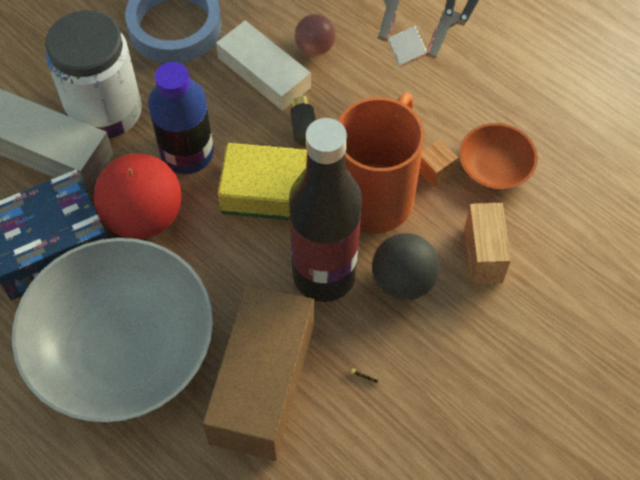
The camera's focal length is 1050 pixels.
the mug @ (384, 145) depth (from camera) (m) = 1.005
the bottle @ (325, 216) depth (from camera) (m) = 0.840
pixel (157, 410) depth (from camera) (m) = 0.922
